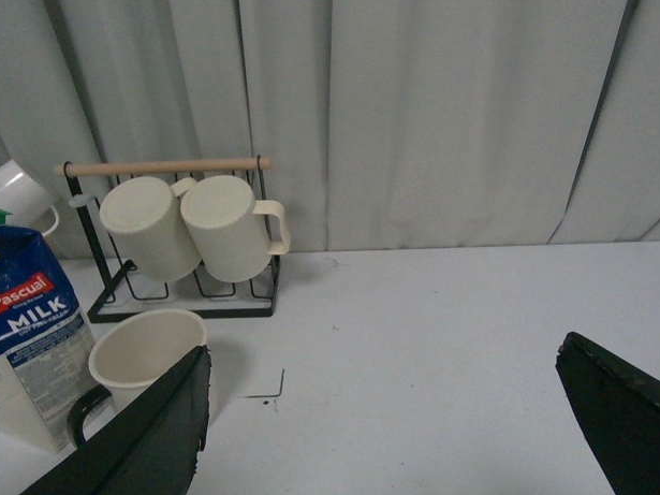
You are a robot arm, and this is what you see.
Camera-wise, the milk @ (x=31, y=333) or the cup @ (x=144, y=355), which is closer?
the milk
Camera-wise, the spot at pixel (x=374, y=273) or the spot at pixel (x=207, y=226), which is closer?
the spot at pixel (x=207, y=226)
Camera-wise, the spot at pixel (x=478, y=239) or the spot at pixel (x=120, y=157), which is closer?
the spot at pixel (x=120, y=157)
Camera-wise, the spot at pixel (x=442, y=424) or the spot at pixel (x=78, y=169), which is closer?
the spot at pixel (x=442, y=424)
